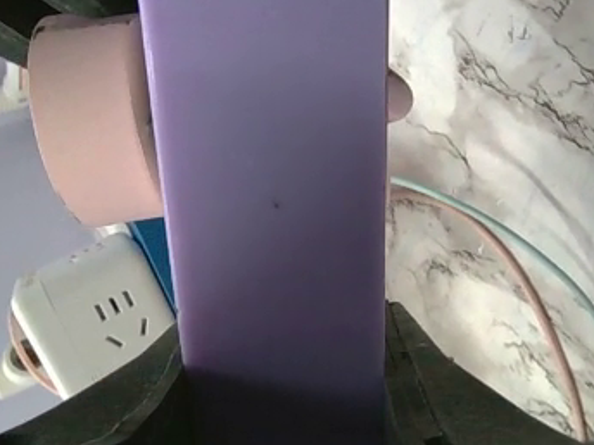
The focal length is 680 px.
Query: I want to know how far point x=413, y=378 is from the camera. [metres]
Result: 0.098 metres
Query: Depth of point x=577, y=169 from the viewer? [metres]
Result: 0.236 metres
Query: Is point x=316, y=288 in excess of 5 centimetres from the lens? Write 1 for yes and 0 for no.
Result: 1
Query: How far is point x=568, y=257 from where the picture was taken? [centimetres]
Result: 25.1 centimetres
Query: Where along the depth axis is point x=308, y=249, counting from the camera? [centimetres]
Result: 9.4 centimetres
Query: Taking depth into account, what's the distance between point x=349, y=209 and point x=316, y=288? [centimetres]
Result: 1.3 centimetres
